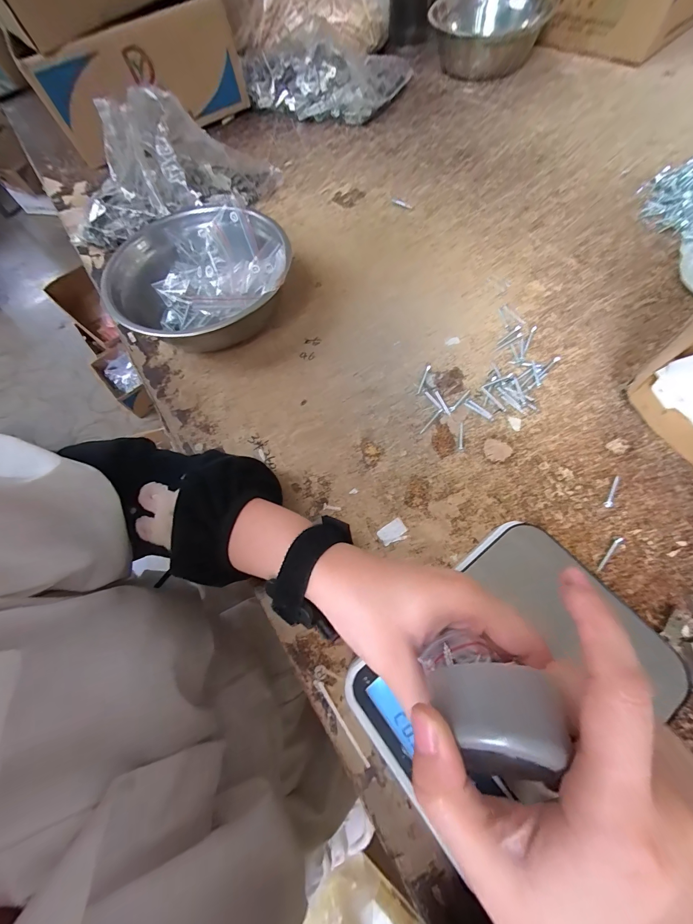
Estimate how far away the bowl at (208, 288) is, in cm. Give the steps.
Endpoints: (100, 278), (285, 278)
Real size ≈ 21.6 cm
Apparent size = 285 − 100 = 185 px
Focal length ≈ 330 px
Depth = focal length × real size / apparent size = 330 × 21.6 / 185 = 38.5 cm
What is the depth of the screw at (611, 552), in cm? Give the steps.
Endpoints: (623, 537), (596, 572)
Real size ≈ 3.6 cm
Apparent size = √((623 − 596)² + (572 − 537)²) = 44 px
Depth = focal length × real size / apparent size = 330 × 3.6 / 44 = 27.0 cm
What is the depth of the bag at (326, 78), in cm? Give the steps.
Endpoints: (241, 62), (410, 80)
Real size ≈ 30.0 cm
Apparent size = √((410 − 241)² + (80 − 62)²) = 170 px
Depth = focal length × real size / apparent size = 330 × 30.0 / 170 = 58.2 cm
